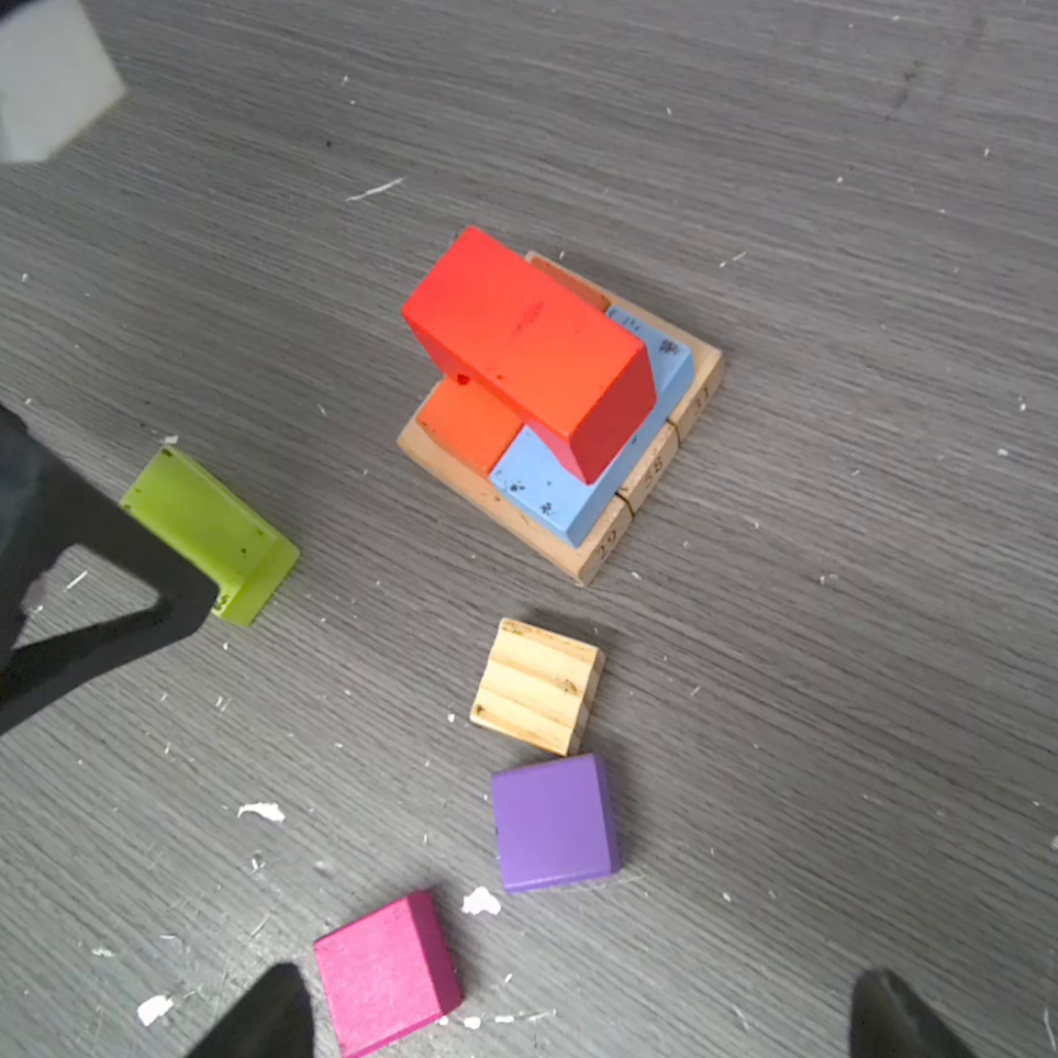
With the tan cube located at column 537, row 686 as the reference, is the wood block tower down or up on screen?
(A) down (B) up
B

Is the tan cube located at column 537, row 686 too wide for a 2 centimetres grip?
(A) No (B) Yes
B

